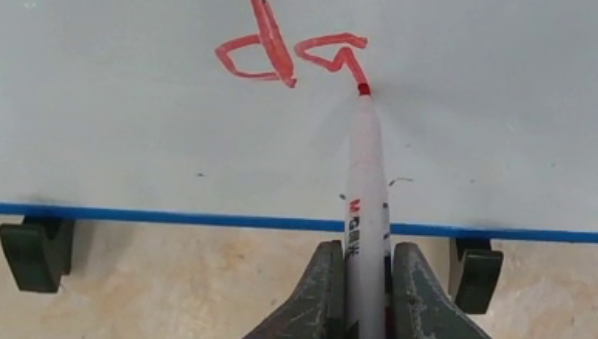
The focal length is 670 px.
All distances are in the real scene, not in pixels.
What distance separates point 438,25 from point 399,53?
0.52 inches

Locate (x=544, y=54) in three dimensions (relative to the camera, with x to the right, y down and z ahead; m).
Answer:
(0.063, -0.029, 0.163)

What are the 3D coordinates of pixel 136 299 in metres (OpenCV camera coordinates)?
(-0.059, 0.048, 0.260)

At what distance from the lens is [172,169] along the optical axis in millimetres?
216

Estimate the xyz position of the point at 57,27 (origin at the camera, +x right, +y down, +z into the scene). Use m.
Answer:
(-0.059, -0.035, 0.176)

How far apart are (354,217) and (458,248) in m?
0.093

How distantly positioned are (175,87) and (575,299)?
0.552ft

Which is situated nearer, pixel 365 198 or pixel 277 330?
pixel 277 330

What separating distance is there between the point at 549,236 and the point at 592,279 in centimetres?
4.3

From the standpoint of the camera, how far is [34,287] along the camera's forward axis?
0.244m

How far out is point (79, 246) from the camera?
262mm

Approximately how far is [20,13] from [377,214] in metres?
0.101

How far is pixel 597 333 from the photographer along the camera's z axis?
24.6cm

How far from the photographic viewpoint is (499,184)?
204 millimetres

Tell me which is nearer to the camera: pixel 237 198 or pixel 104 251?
pixel 237 198

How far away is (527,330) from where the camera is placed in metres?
0.248

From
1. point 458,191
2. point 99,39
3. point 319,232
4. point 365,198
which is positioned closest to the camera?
point 365,198

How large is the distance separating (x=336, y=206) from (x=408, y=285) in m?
0.115

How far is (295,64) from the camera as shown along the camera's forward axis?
0.176m

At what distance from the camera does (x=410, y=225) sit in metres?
0.224

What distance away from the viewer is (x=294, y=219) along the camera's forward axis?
0.755 ft

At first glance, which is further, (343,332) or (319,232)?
(319,232)

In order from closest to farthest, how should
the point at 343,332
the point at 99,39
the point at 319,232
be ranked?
the point at 343,332
the point at 99,39
the point at 319,232
